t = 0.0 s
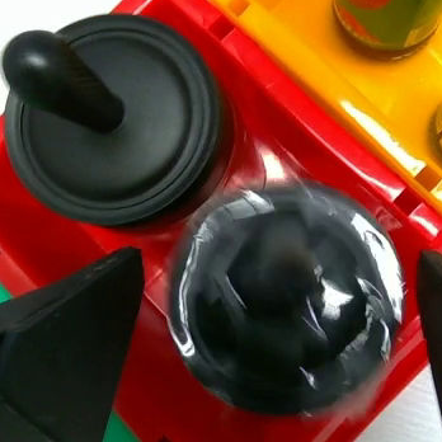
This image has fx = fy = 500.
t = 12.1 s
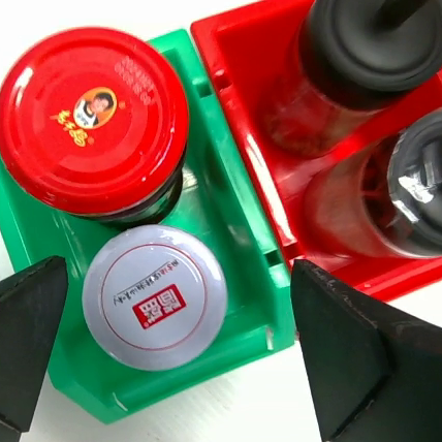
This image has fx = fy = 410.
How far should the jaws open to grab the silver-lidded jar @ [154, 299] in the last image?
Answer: 2 inches
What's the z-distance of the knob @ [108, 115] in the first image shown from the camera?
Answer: 5 inches
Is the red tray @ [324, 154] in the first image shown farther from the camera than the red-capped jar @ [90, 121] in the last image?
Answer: yep
